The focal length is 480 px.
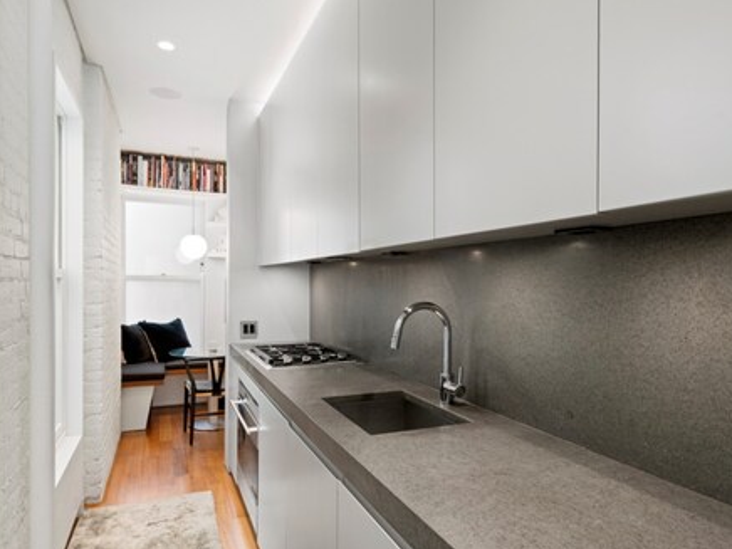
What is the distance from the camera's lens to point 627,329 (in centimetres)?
111

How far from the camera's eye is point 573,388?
4.11ft

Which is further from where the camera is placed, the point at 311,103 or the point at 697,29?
the point at 311,103

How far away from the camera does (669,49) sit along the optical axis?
728mm

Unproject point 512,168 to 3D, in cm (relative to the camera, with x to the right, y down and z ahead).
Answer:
(32, -22, 104)

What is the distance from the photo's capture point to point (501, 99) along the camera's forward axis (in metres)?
1.09

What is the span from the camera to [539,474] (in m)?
1.04

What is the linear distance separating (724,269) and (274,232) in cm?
261

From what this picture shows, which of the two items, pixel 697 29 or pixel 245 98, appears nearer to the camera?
pixel 697 29

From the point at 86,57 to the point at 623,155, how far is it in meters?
3.44

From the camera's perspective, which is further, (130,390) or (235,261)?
(130,390)

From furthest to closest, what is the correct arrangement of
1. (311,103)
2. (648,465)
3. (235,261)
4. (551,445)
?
(235,261) > (311,103) > (551,445) > (648,465)

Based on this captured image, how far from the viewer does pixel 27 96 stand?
5.23 feet

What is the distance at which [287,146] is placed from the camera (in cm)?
287

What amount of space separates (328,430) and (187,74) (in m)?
2.94

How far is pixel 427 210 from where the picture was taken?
4.54 ft

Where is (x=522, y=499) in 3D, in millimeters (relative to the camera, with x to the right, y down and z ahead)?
(305, 437, 910)

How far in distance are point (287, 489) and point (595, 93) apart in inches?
62.9

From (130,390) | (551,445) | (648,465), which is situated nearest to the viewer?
(648,465)

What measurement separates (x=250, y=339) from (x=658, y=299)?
2.99 meters

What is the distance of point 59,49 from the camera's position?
7.85ft

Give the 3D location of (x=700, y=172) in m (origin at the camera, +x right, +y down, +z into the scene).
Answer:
(0.47, -0.14, 0.68)

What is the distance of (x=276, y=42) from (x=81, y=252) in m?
1.72
